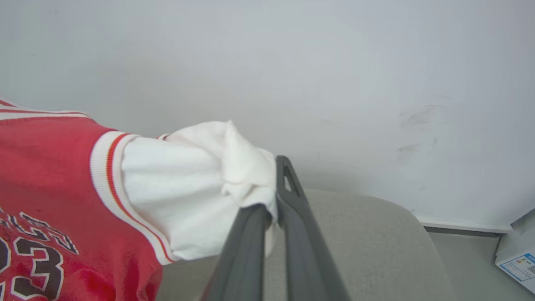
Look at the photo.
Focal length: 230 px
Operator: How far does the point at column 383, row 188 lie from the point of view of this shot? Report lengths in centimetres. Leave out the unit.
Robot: 65.7
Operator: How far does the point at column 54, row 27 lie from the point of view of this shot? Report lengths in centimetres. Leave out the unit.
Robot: 40.1
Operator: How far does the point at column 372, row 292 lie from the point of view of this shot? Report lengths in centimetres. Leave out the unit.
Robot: 31.9
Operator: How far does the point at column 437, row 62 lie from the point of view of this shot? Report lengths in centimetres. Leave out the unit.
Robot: 41.0
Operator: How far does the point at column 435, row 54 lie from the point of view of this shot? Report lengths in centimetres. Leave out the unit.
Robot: 40.1
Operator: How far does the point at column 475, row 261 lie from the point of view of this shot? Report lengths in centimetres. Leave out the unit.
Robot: 70.2
